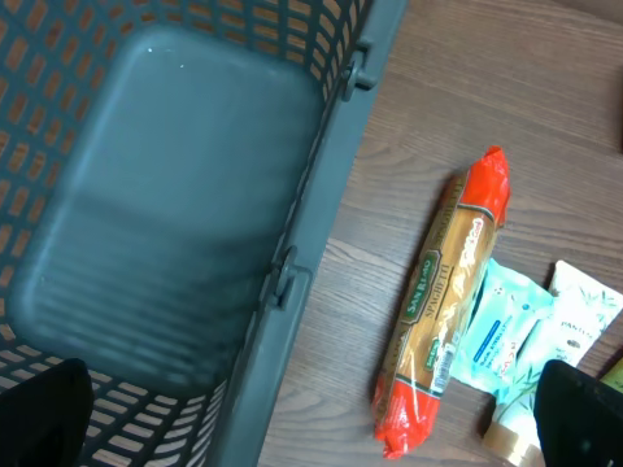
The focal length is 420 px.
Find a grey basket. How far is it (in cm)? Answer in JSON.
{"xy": [127, 134], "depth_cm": 44.2}
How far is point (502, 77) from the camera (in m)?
0.50
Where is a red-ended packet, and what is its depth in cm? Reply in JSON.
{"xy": [451, 265], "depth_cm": 40.9}
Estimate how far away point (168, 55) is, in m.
0.46
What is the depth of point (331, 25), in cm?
36.2
